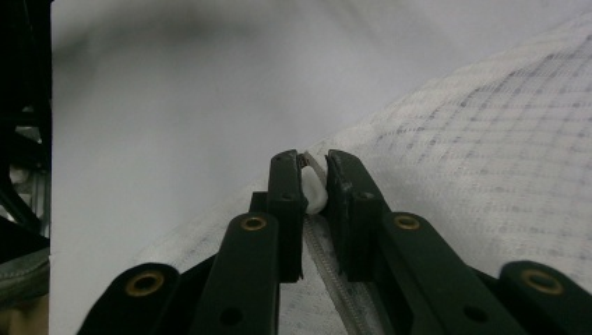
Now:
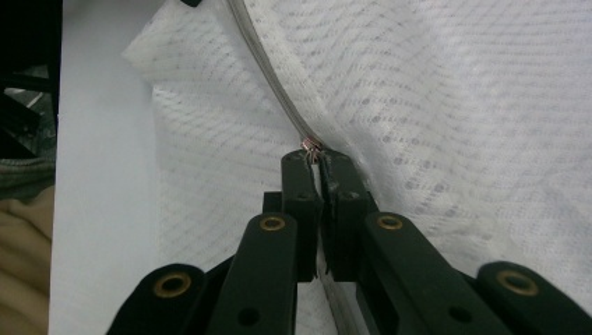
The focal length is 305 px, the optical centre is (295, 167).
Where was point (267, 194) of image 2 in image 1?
on the gripper
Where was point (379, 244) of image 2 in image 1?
on the gripper
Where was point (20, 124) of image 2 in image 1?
[33, 161]
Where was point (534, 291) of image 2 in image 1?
on the gripper
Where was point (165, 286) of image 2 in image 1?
on the gripper
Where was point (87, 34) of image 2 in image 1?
[83, 124]
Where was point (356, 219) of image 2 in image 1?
on the gripper
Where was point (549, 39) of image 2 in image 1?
out of view
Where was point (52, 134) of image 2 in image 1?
hidden
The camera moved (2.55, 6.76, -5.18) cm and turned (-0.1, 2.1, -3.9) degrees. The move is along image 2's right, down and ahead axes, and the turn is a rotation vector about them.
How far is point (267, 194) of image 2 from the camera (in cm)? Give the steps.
Same point in image 1: it moves with the camera, so can't triangulate
Estimated depth ≈ 8.9 cm
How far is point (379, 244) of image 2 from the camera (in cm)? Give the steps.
Same point in image 1: it moves with the camera, so can't triangulate
Estimated depth ≈ 6.4 cm
